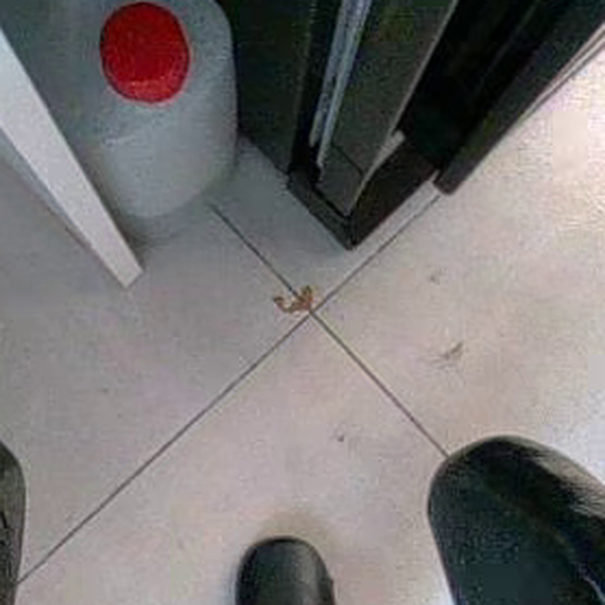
Side to side, the width of the red cap is about 4.4 centimetres.
The z-distance from the camera to the red cap is 43.9 centimetres.
